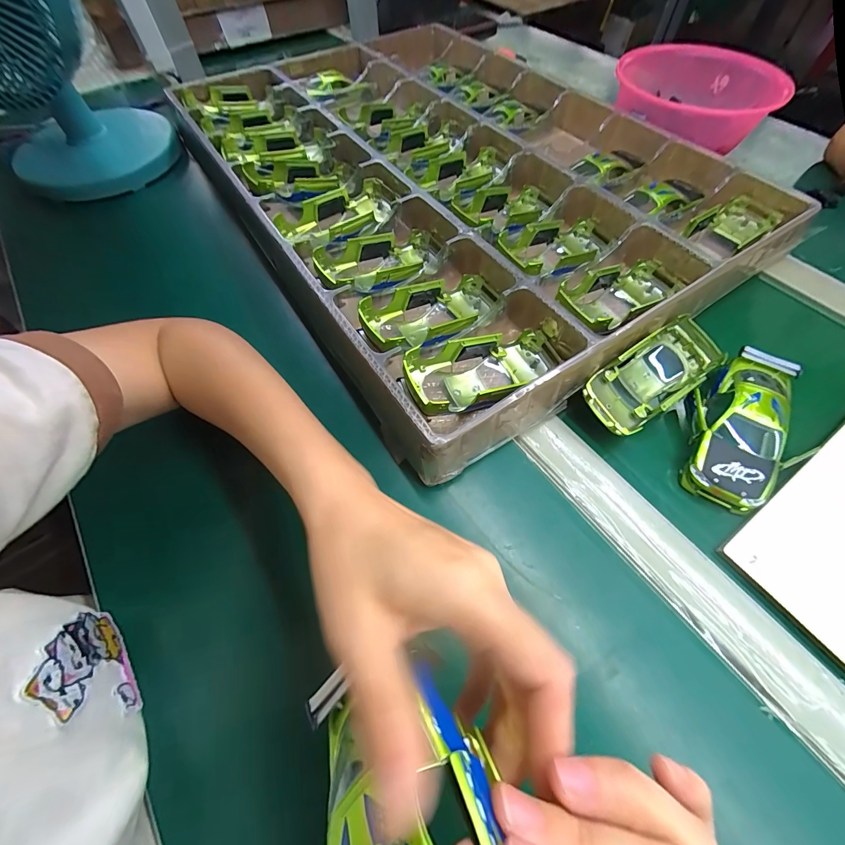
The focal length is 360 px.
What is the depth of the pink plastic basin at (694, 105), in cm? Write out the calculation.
Edges: (623, 54), (772, 112)
True size ≈ 20.2 cm
Size in pixels = sqrt((772 - 623)^2 + (112 - 54)^2) = 160 px
Distance from the camera = focal length * true size / size in pixels = 360 * 20.2 / 160 = 45.5 cm
